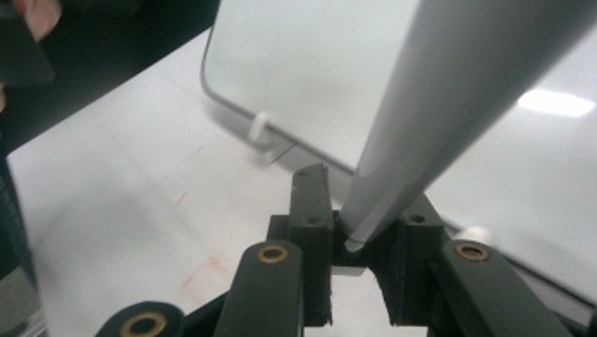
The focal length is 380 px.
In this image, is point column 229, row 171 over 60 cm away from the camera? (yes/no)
no
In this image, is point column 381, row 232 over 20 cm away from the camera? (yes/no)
no
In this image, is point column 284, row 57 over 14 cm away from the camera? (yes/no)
yes
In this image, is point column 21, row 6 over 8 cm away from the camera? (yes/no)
yes
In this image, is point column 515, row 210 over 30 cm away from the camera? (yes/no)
no
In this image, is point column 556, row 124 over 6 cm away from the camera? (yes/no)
yes
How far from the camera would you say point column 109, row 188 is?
34.4 cm
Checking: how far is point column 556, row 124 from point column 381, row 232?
9.8 cm
